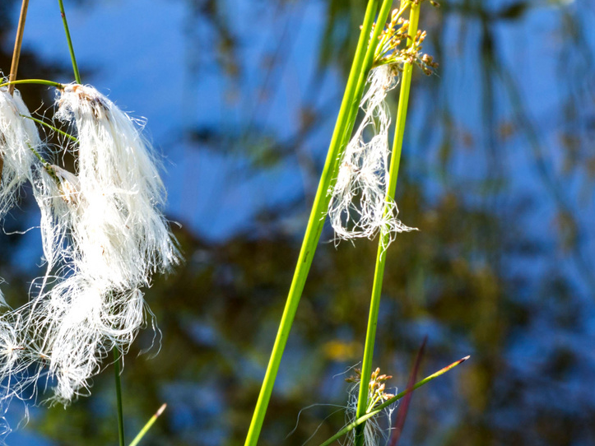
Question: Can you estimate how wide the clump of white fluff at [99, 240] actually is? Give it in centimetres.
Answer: Approximately 2.5 cm.

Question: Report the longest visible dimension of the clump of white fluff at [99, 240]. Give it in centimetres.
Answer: Approximately 5.4 cm.

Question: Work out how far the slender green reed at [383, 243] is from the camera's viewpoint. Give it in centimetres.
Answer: Approximately 18.7 cm.

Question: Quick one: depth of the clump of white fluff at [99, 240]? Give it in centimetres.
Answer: Approximately 18.8 cm.

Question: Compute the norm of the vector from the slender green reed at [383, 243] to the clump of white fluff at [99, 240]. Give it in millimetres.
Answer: Approximately 51 mm.

